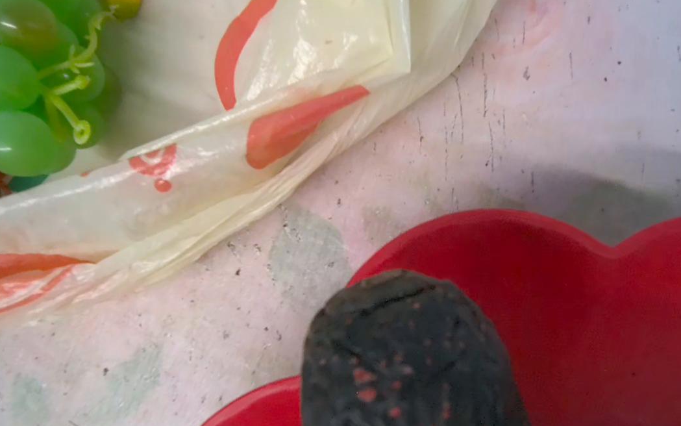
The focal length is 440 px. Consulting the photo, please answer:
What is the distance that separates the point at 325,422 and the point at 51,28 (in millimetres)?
166

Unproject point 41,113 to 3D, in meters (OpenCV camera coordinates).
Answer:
(-0.096, -0.030, 0.170)

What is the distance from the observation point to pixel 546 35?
176 mm

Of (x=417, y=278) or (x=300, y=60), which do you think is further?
(x=300, y=60)

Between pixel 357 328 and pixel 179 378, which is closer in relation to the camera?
pixel 357 328

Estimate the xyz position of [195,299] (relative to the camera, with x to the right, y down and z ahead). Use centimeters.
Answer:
(-5.5, 3.3, 18.6)

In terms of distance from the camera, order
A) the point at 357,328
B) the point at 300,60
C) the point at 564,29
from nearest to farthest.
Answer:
the point at 357,328 < the point at 300,60 < the point at 564,29

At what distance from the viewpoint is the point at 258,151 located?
137 millimetres

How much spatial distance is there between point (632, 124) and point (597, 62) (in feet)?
0.092

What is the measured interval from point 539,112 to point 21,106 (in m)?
0.183

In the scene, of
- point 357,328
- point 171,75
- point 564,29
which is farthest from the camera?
point 171,75

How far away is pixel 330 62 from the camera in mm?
145

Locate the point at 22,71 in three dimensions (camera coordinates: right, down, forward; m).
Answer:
(-0.099, -0.041, 0.167)

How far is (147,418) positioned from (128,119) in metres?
0.115

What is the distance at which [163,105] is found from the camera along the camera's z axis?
20.8 cm

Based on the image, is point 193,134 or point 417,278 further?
point 193,134

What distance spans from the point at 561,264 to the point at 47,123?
0.566ft

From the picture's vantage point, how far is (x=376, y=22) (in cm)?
13.7

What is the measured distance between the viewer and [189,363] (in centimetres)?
18.0

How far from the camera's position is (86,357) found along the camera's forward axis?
0.627 ft

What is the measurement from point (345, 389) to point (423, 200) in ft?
0.378

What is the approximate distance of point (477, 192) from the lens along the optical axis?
0.553 ft

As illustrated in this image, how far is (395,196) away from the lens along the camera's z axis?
0.578 ft
